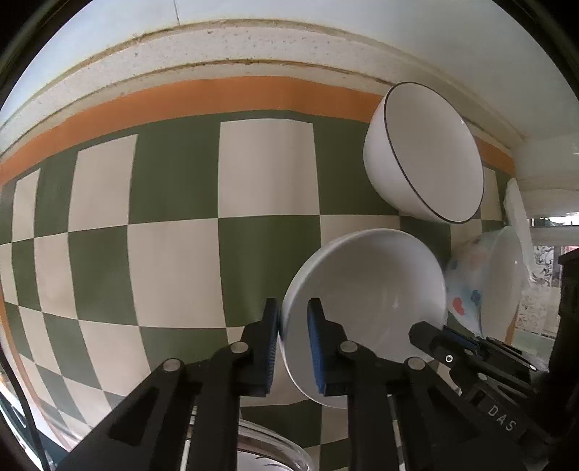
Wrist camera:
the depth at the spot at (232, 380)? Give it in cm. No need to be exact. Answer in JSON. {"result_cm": 6}
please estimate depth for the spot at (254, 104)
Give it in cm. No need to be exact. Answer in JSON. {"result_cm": 17}
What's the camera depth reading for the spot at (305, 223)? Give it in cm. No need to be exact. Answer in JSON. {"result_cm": 18}
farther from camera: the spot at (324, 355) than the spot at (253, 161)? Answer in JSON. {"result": false}
